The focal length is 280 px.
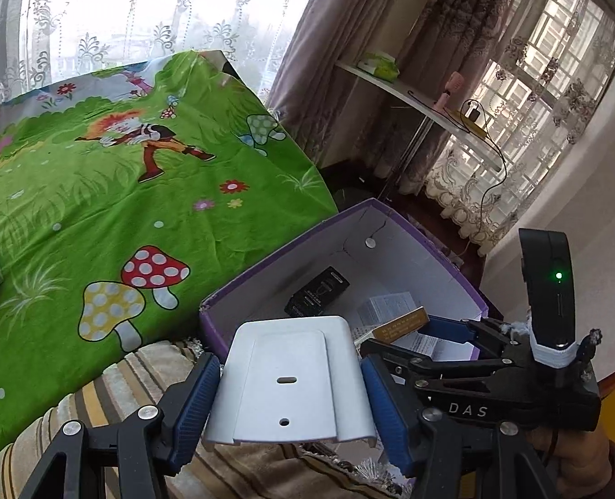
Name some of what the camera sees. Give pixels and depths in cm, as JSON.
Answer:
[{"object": "striped cushion", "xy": [257, 484], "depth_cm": 9.1}]

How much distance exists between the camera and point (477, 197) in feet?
4.63

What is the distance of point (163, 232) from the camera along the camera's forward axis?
0.25 m

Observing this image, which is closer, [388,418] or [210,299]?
[388,418]

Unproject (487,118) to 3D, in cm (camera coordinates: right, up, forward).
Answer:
(98.6, 74.7, 118.5)

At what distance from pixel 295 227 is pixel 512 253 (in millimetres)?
1423

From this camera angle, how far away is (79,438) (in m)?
0.05

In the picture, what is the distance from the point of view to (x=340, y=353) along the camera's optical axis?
0.11m

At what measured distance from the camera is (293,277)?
1.211 ft

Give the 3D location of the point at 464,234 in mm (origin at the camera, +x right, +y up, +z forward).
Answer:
(974, 115, 1554)

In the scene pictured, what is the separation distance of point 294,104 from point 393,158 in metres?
0.81

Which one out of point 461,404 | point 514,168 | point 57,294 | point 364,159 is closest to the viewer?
point 461,404

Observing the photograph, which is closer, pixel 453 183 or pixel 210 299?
pixel 210 299

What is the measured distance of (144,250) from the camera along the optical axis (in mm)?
233

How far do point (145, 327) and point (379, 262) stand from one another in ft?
1.17

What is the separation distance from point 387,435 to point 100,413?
0.14 metres

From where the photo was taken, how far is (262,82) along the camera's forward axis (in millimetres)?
958

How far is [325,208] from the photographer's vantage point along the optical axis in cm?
36.1
